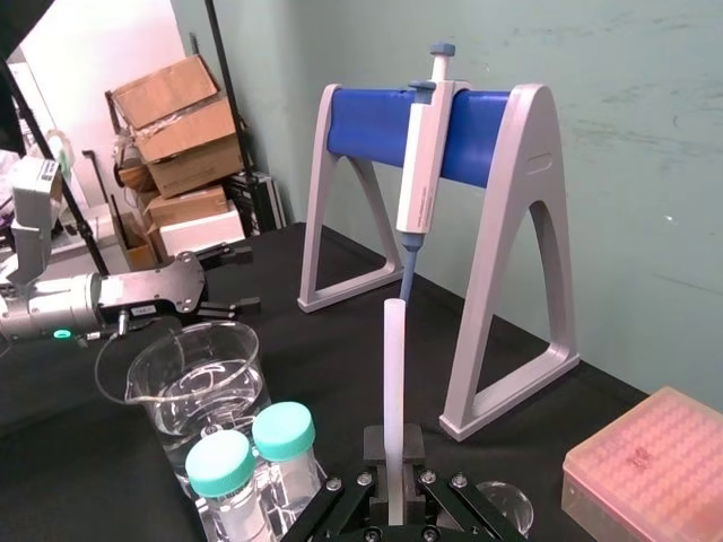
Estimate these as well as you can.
How much farther away does pixel (60,75) sit than pixel (703,116)?
1. 107.4 inches
2. 59.6 inches
Answer: 2.
Pixel (703,116) to pixel (150,130), how far?
1. 64.1 inches
2. 20.1 inches
3. 43.6 inches
4. 29.6 inches
Answer: 1.
Compared with pixel (534,269), is pixel (444,365) closer to the camera?
1. Yes
2. No
Answer: 1.
